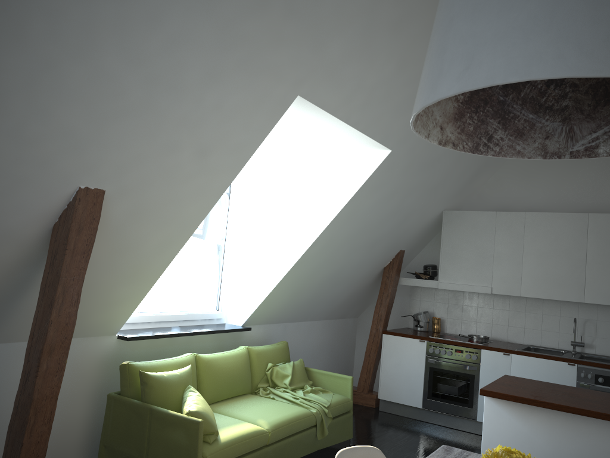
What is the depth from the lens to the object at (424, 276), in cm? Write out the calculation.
Edges: (412, 274), (434, 279)
Actual size parallel to the image plane ≈ 28.1 cm
Apparent size = √((434 − 412)² + (279 − 274)²) = 23 px
Focal length ≈ 530 px
Depth = focal length × actual size ÷ apparent size = 530 × 28.1 ÷ 23 = 647.5 cm
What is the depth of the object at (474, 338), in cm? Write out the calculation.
Edges: (458, 335), (489, 338)
Actual size parallel to the image plane ≈ 34.7 cm
Apparent size = √((489 − 458)² + (338 − 335)²) = 31 px
Depth = focal length × actual size ÷ apparent size = 530 × 34.7 ÷ 31 = 593.3 cm
